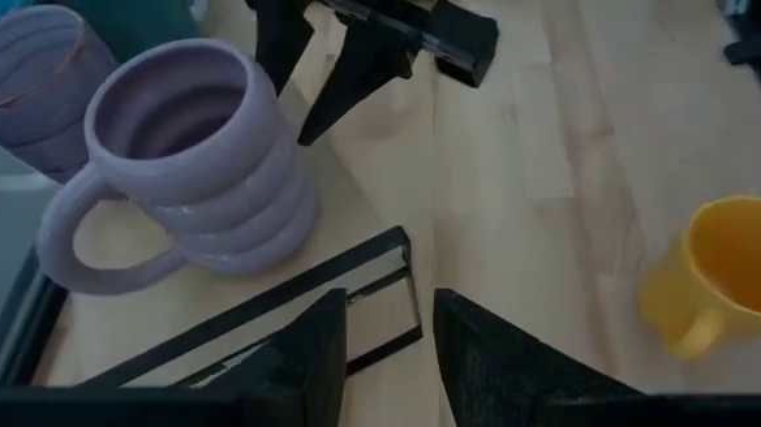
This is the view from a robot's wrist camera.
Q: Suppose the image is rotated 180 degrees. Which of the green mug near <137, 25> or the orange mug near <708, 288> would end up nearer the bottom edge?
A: the green mug
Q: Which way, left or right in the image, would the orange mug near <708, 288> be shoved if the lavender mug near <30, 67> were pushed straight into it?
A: right
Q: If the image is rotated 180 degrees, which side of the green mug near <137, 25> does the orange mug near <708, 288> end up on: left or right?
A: left
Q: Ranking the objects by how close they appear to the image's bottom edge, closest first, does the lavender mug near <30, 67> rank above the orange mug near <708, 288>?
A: no
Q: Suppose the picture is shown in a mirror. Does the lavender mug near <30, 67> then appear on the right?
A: yes
